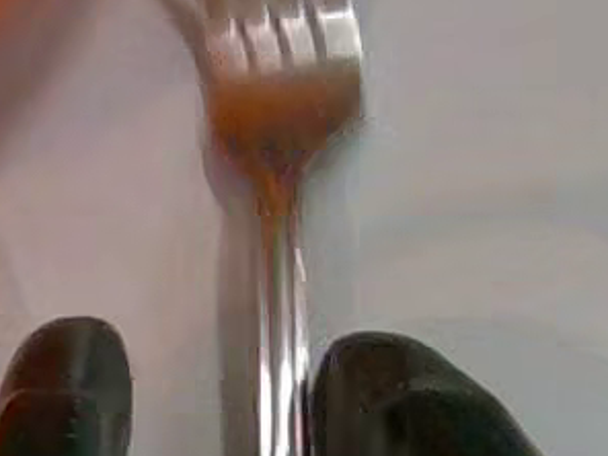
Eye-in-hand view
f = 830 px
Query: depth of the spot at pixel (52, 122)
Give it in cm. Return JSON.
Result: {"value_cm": 13.4}
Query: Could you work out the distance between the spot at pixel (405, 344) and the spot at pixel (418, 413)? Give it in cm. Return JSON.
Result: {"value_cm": 2.1}
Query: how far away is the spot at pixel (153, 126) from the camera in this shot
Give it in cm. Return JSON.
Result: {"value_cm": 13.0}
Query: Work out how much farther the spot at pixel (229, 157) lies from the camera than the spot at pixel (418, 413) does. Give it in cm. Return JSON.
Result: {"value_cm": 4.8}
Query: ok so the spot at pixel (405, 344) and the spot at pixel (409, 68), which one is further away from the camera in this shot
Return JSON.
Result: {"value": "spot at pixel (409, 68)"}
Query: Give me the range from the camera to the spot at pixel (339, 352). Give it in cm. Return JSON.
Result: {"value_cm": 10.1}
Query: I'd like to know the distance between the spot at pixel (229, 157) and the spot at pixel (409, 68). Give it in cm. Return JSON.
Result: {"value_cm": 2.9}
